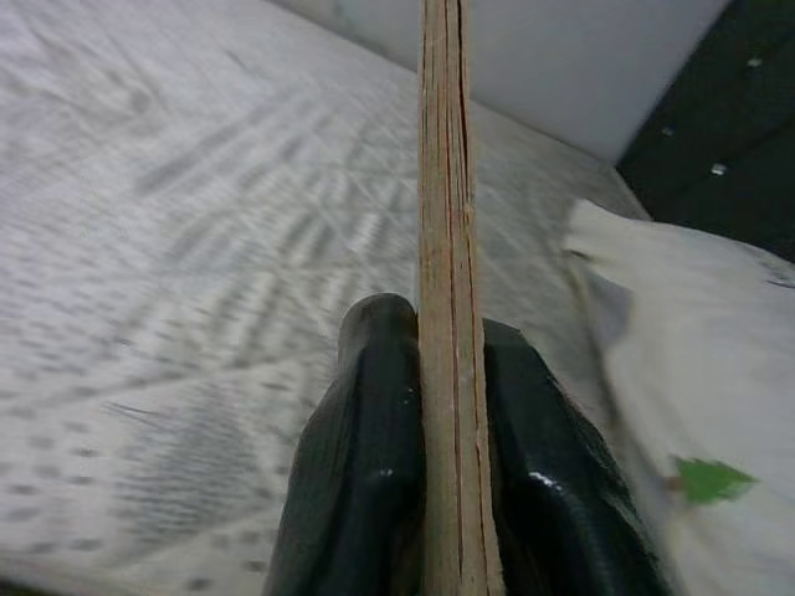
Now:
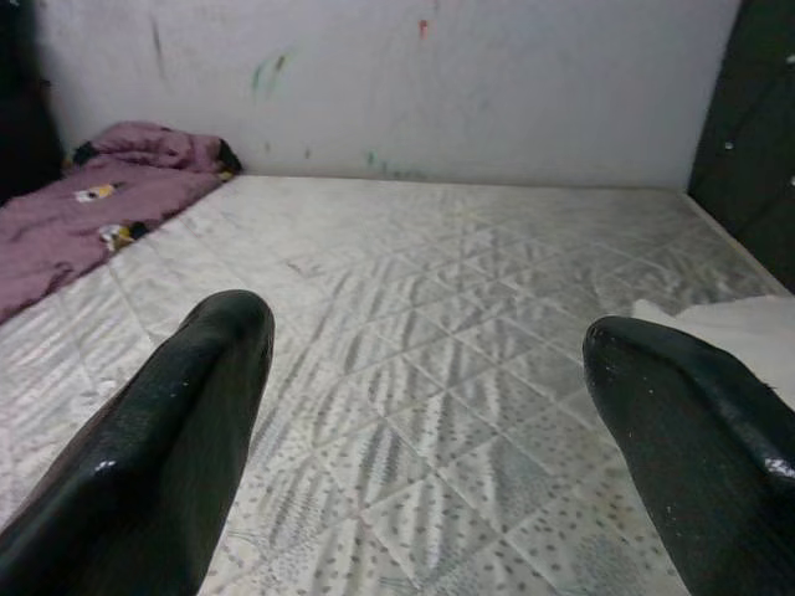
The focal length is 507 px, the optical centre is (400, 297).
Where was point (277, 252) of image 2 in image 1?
[219, 40]
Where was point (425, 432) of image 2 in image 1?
[358, 235]
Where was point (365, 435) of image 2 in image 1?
[295, 214]
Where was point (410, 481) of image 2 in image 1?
[337, 265]
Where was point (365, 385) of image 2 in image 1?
[301, 177]
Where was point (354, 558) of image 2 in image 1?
[268, 303]
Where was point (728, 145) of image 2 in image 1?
[668, 131]
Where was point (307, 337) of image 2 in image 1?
[242, 118]
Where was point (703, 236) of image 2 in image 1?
[621, 201]
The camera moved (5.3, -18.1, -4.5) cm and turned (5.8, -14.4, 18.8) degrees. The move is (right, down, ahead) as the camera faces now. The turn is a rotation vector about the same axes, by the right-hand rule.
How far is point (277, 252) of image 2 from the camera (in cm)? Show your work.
In image 1: (219, 40)
Lens distortion: small
With the camera's turn undone = (219, 40) rotated by (-5.8, 14.4, -18.8) degrees = (299, 160)
Disparity in y = 160 − 252 = -92 px
Pixels from centre = 160 − 297 = -137 px
Depth = (focal length × move down − pixels from centre × move ahead) / disparity = (507 × (-18.1) − (-137) × (-4.5)) / (-92) = (-9176.7 − 616.5) / (-92) = -9793.2 / (-92) = 106.4 cm
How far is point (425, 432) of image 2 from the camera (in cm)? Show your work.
In image 1: (358, 235)
Lens distortion: small
With the camera's turn undone = (358, 235) rotated by (-5.8, 14.4, -18.8) degrees = (475, 282)
Disparity in y = 282 − 432 = -150 px
Pixels from centre = 282 − 297 = -15 px
Depth = (focal length × move down − pixels from centre × move ahead) / disparity = (507 × (-18.1) − (-15) × (-4.5)) / (-150) = (-9176.7 − 67.5) / (-150) = -9244.2 / (-150) = 61.6 cm
